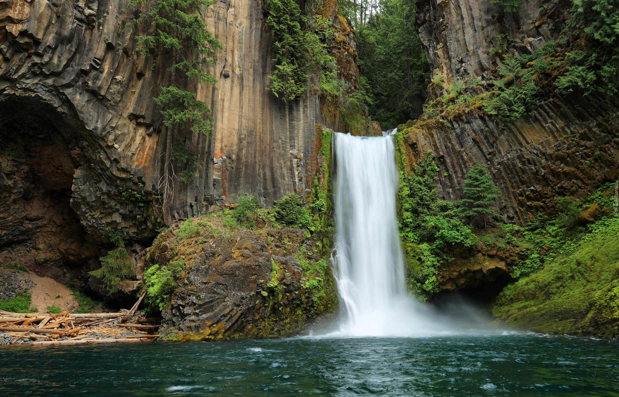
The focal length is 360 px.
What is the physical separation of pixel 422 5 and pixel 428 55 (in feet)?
13.3

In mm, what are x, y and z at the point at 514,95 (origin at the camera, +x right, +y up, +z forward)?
(10097, 5084, 17938)

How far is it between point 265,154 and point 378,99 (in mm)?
17170

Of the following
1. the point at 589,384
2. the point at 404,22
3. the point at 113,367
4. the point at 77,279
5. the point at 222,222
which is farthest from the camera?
the point at 404,22

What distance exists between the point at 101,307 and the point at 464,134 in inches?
816

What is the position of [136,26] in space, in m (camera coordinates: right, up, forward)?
(-8.01, 7.95, 16.88)

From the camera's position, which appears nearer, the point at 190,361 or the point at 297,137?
the point at 190,361

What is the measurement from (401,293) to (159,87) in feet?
49.8

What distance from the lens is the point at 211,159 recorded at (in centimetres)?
1841

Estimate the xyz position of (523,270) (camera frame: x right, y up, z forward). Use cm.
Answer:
(952, -319, 1617)

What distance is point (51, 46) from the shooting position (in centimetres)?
1382

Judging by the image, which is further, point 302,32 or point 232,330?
point 302,32

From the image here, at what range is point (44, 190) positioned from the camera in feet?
61.9

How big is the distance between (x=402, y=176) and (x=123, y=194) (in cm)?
1398

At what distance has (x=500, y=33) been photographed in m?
21.1

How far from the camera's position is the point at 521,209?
17.6 metres

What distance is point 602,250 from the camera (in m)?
13.4

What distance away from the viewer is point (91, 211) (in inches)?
677

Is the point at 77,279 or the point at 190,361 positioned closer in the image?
the point at 190,361

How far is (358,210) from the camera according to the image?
1891cm

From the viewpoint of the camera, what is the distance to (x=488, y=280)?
653 inches

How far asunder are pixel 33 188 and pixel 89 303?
21.1ft

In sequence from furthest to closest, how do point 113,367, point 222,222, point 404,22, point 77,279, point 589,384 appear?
point 404,22
point 77,279
point 222,222
point 113,367
point 589,384
